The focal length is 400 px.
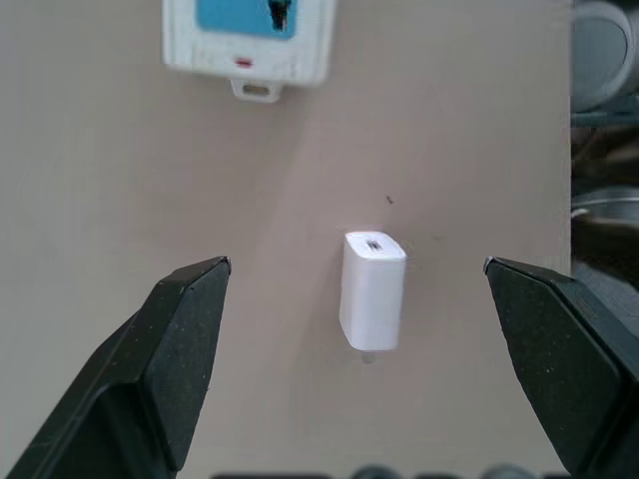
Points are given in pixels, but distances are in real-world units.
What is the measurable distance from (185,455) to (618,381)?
0.075 metres

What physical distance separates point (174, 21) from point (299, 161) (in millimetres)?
78

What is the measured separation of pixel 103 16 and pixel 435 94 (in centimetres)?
14.4

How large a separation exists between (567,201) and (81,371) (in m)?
0.236

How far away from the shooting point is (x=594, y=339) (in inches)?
2.59

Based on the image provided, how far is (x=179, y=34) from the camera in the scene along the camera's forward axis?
130 millimetres

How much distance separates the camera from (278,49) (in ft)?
0.440

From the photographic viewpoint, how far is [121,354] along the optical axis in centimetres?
6.2

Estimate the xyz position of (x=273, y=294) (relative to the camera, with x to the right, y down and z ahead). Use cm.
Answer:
(-2.4, 2.8, 20.8)

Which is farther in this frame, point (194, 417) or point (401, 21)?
point (401, 21)

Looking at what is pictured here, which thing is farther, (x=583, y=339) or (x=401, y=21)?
(x=401, y=21)

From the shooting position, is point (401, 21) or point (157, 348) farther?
point (401, 21)

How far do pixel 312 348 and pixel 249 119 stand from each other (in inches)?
4.99

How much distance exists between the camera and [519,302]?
0.089 meters

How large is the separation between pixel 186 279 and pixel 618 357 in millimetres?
78

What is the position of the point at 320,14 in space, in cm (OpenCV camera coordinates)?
(0.1, -7.7, 13.3)

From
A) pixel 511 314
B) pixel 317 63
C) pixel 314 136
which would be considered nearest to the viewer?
pixel 511 314

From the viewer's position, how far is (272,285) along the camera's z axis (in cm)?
20.6

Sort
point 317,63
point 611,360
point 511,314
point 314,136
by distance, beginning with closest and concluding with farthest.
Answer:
1. point 611,360
2. point 511,314
3. point 317,63
4. point 314,136

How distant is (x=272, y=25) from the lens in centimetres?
13.0

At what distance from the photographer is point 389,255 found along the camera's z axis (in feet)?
0.579

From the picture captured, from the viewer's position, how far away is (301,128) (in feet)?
0.592

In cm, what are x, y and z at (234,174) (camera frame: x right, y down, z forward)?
(-4.0, -3.1, 18.4)
